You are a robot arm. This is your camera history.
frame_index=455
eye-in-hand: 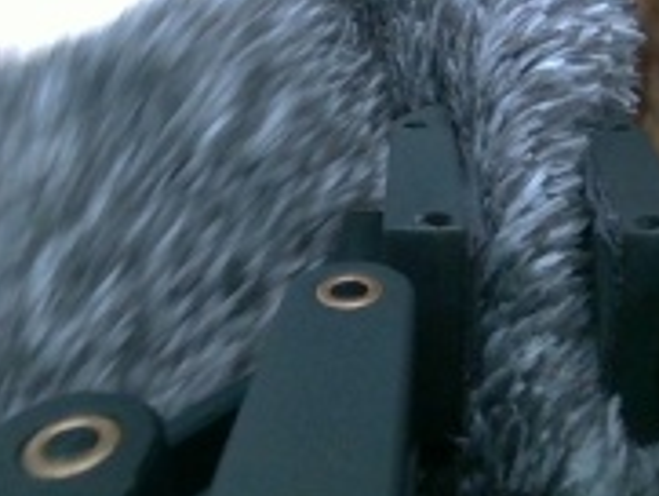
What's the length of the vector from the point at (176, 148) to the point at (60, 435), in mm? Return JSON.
{"result_mm": 54}
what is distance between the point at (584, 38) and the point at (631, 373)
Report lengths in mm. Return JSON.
{"result_mm": 44}
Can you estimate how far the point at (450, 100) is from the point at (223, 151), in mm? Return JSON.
{"result_mm": 32}
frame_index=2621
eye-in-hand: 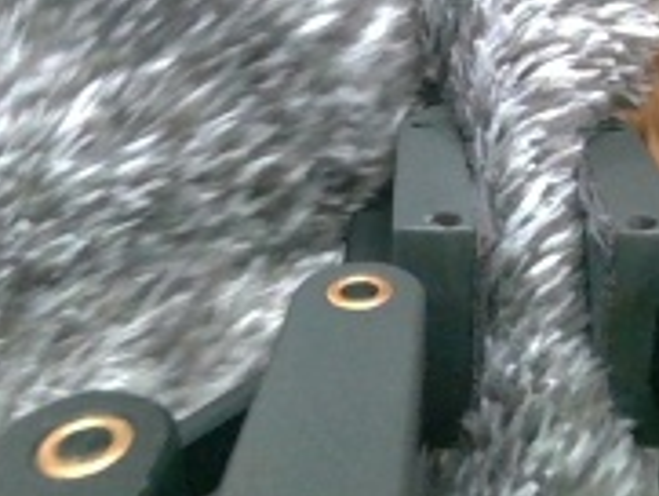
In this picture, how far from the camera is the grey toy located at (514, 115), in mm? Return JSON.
{"result_mm": 95}
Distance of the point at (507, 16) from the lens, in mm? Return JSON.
{"result_mm": 100}
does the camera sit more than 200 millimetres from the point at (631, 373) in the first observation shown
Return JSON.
{"result": false}
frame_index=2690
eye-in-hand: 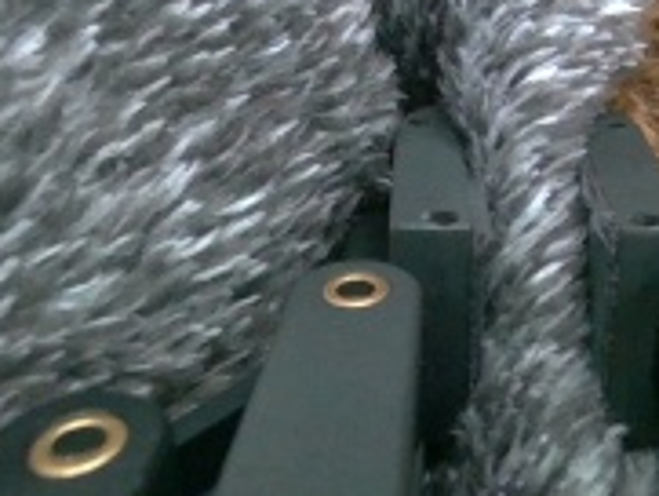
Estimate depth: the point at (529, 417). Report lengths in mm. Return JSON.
{"result_mm": 84}
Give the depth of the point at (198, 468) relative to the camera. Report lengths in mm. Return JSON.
{"result_mm": 74}
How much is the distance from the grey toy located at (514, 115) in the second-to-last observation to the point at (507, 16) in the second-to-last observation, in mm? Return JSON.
{"result_mm": 15}
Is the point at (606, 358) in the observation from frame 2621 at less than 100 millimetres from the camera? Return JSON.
{"result": true}
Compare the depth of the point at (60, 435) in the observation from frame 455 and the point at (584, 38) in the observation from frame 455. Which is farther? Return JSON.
{"result": "point at (584, 38) in the observation from frame 455"}
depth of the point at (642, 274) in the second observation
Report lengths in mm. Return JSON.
{"result_mm": 76}
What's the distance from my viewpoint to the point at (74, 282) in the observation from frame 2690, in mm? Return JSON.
{"result_mm": 82}
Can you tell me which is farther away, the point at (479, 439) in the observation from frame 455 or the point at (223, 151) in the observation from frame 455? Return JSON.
{"result": "point at (223, 151) in the observation from frame 455"}
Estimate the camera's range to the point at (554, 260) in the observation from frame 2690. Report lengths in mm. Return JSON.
{"result_mm": 90}
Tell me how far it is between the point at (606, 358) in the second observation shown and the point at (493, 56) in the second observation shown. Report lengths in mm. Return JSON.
{"result_mm": 42}
